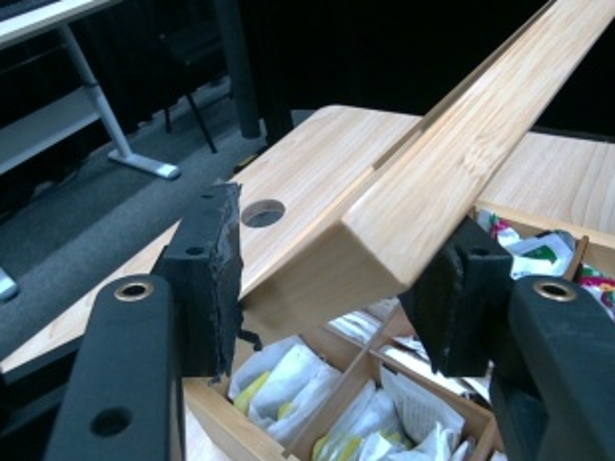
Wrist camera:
<question>When you look at this picture and think about how far things are from the camera, which would you say is nearer, point (x=162, y=442) or point (x=156, y=150)?</question>
<answer>Point (x=162, y=442)</answer>
<question>How far is point (x=90, y=276) from me, looking through this camera? Answer in millimetres.</question>
<answer>1477mm</answer>
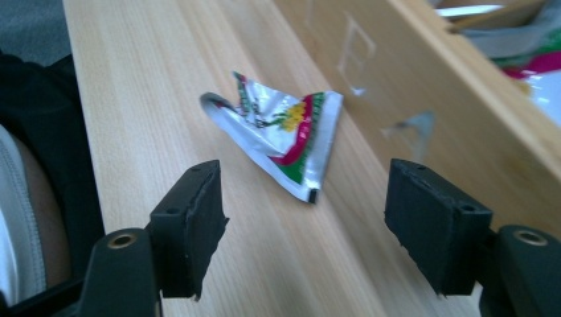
<question>When you look at this picture and think about how far things are from the camera, which would you say is nearer, point (x=263, y=21) or point (x=232, y=260)?</question>
<answer>Point (x=232, y=260)</answer>
<question>How far is point (x=393, y=297) from me, looking through this camera? Answer in millimetres.</question>
<answer>128mm</answer>
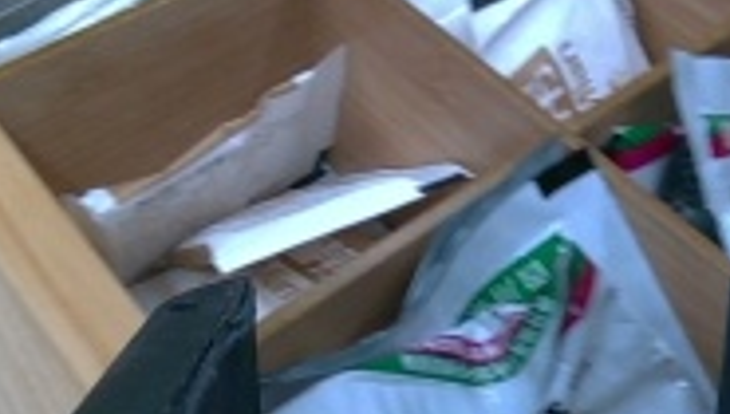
<question>When you look at this picture and think about how far things are from the camera, which would you say is nearer, point (x=589, y=124) or point (x=538, y=57)?</question>
<answer>Point (x=589, y=124)</answer>
<question>How far is point (x=428, y=289) from me, looking through this camera? Answer in millimetres.</question>
<answer>120mm</answer>
